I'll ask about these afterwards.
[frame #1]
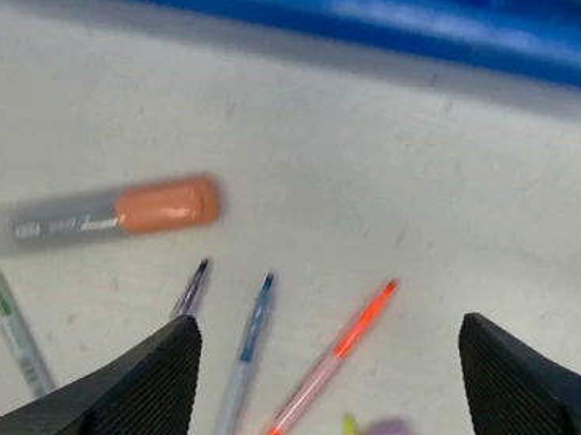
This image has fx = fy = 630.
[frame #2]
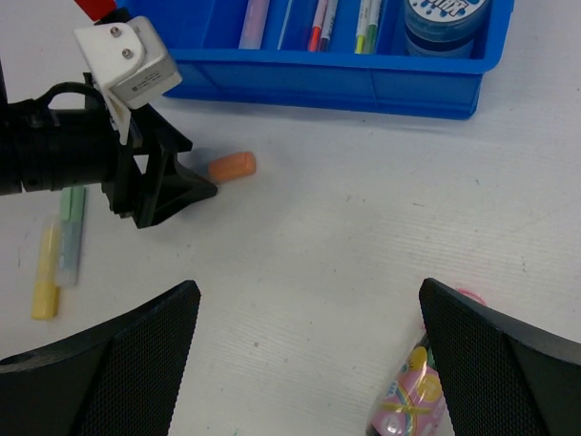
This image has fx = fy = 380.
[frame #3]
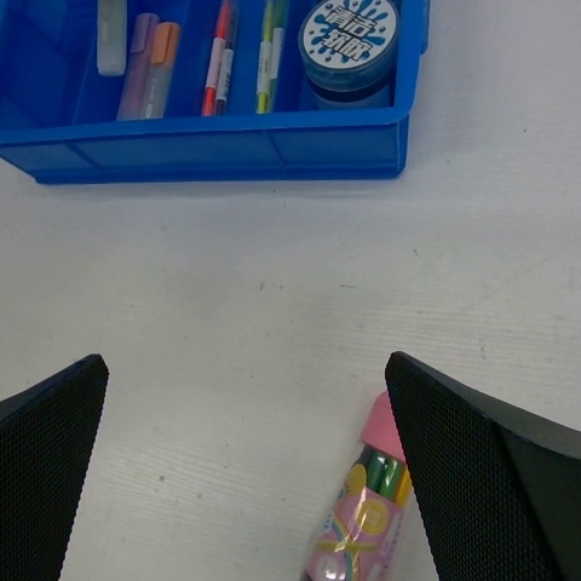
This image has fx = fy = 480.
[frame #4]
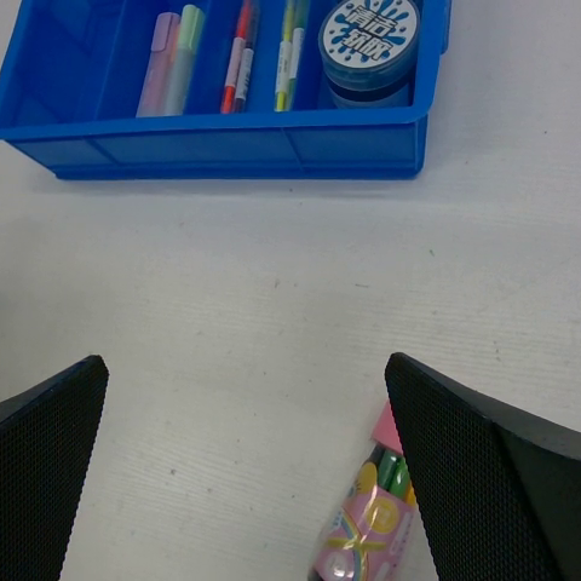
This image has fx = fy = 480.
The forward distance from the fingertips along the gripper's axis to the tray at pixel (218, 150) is nine inches.
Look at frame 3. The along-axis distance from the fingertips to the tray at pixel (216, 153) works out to nine inches.
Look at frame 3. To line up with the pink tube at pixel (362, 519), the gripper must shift right.
